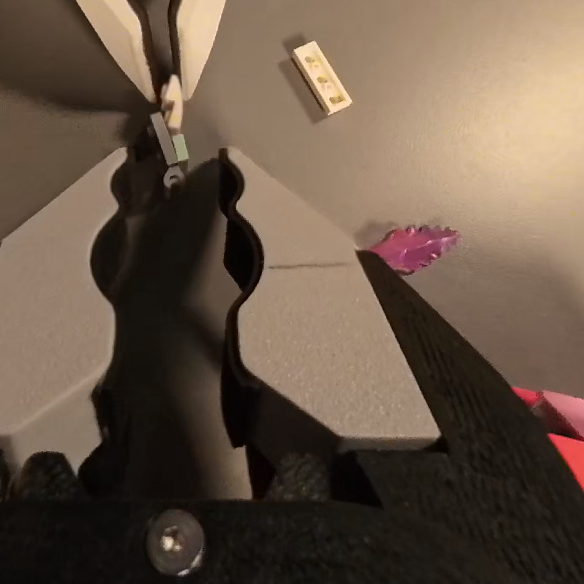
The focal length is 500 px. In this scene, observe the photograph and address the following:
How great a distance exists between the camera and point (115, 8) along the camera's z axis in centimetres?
11.5

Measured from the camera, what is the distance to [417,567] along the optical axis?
0.191 ft

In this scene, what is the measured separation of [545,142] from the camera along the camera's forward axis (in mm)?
176

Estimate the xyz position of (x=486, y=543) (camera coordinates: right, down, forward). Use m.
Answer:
(0.019, 0.025, 0.066)

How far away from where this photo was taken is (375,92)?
16.4cm

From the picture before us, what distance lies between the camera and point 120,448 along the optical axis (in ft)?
0.453

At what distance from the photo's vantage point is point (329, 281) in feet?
0.305

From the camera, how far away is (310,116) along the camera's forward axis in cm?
15.8

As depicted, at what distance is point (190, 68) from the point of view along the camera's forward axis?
13.4 cm

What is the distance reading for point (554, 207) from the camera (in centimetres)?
17.4
